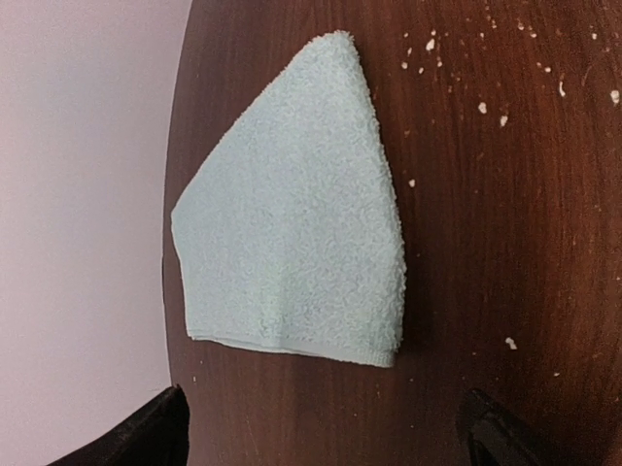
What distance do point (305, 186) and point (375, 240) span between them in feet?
0.18

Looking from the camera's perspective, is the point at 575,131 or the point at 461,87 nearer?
the point at 575,131

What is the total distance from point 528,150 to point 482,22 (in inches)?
2.20

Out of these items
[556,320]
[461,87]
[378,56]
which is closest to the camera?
[556,320]

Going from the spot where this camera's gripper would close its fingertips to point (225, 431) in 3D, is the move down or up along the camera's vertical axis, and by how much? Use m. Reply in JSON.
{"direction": "down", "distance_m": 0.152}

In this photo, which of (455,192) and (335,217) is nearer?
(455,192)

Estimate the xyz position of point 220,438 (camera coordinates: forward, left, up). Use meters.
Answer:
(0.325, 0.116, -0.228)

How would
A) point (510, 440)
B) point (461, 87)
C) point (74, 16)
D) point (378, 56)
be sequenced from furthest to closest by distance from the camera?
point (74, 16)
point (378, 56)
point (461, 87)
point (510, 440)

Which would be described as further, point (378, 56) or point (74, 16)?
point (74, 16)

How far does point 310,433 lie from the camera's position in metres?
0.18

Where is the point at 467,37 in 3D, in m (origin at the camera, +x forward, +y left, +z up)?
(0.102, -0.058, 0.081)

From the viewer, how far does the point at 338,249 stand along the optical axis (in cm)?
15.3

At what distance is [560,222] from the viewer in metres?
0.08

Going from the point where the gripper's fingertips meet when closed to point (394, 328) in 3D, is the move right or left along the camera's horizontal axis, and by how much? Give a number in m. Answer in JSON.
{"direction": "right", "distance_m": 0.028}

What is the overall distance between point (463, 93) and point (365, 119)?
0.04m

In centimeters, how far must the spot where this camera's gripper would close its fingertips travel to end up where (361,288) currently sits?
5.9

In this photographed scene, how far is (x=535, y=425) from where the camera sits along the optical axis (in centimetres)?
8.3

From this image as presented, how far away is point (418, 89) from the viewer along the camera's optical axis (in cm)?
12.4

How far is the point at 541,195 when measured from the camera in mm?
87

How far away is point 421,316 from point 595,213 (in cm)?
7.7

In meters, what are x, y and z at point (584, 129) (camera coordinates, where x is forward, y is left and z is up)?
(0.073, -0.081, 0.035)

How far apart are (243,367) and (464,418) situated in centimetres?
21.1

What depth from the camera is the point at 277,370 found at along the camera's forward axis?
0.701 feet

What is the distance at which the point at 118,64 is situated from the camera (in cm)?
44.9

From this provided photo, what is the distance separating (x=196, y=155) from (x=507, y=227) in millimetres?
354

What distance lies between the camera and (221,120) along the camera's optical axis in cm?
30.3

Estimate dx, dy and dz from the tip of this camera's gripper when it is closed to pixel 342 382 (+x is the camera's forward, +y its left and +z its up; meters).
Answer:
(0.069, -0.011, -0.021)
